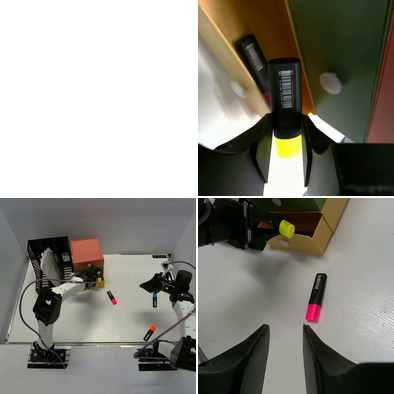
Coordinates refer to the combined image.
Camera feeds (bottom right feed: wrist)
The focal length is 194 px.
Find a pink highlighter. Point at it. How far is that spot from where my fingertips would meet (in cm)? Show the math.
Where the fingertips would meet: pixel (286, 329), depth ≈ 14.9 cm
Pink highlighter: pixel (315, 304), depth ≈ 39.5 cm
Ahead = object depth - fingertip depth = 39.5 - 14.9 = 24.6 cm
Right of the fingertips ≈ 5.0 cm
Down from the fingertips ≈ -2.4 cm
Straight-line distance = sqrt(ahead^2 + right^2 + down^2) = sqrt(24.6^2 + 5.0^2 + (-2.4)^2) = 25.2 cm
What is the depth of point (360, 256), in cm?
39.4
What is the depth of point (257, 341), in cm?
10.5
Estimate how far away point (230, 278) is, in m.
0.602
